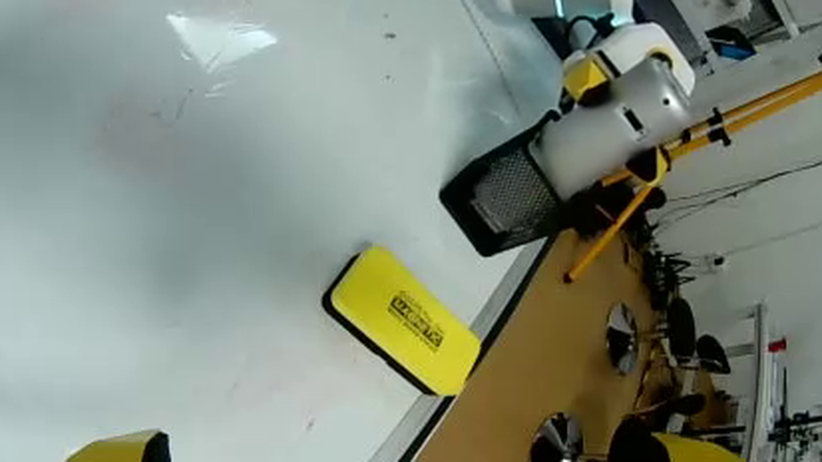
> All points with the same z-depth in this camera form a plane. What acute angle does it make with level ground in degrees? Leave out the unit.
39
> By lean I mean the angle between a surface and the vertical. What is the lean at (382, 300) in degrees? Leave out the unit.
88
